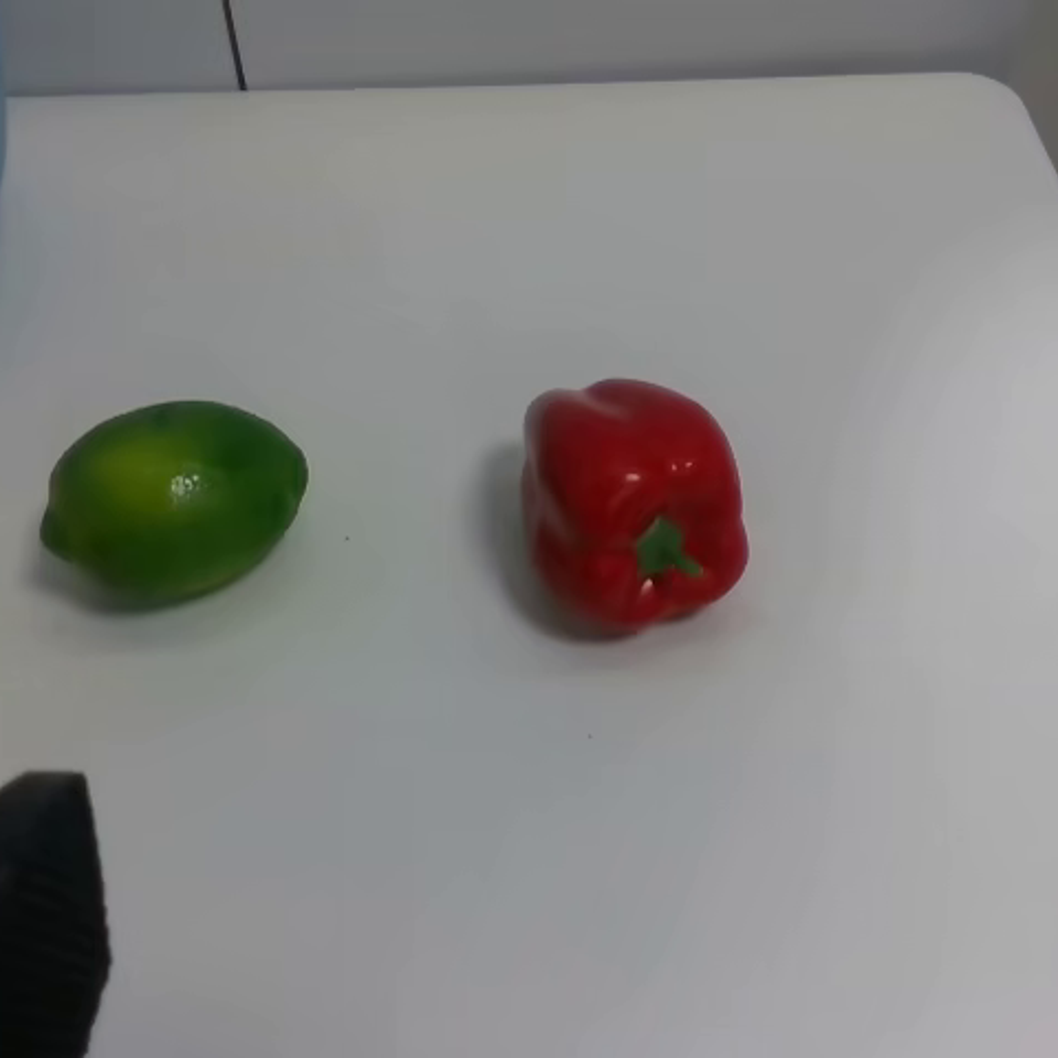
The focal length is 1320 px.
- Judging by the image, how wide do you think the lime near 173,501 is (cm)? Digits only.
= 8
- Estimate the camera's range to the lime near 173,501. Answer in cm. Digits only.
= 42
